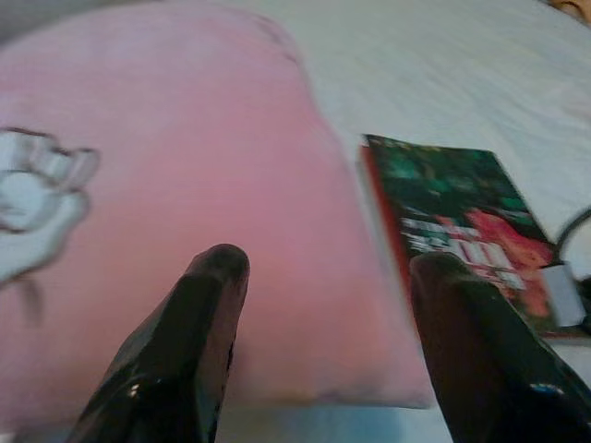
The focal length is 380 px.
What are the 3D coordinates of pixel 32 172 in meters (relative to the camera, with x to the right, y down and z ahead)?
(-0.118, -0.022, 0.166)

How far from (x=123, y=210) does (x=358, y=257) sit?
110 mm

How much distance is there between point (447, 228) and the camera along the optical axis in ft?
0.97

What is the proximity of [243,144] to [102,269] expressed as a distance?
3.60 inches

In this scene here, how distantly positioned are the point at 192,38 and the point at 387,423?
0.913ft

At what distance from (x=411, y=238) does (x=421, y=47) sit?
43.4 cm

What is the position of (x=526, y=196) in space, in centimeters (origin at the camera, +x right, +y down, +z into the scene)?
(20.4, -2.3, 33.8)

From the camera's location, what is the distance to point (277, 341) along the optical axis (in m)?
0.16

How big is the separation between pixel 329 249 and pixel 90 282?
0.334 feet

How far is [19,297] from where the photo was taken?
14.3cm

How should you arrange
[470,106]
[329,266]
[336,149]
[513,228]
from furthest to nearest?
1. [470,106]
2. [513,228]
3. [336,149]
4. [329,266]

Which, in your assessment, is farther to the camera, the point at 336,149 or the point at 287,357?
the point at 336,149

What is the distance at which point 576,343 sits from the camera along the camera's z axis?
0.812 ft

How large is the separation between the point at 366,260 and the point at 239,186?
0.07 metres

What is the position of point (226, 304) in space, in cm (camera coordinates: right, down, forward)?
(-1.5, 1.8, 8.0)

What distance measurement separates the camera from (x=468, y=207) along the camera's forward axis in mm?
317

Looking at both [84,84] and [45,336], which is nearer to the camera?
[45,336]

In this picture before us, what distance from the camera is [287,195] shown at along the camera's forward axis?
0.19m

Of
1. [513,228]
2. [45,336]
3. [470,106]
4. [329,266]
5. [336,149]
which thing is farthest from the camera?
[470,106]

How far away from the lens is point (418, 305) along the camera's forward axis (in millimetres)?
99

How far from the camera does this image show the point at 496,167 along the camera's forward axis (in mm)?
363

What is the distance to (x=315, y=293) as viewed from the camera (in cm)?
16.7

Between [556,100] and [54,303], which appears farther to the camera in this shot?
[556,100]
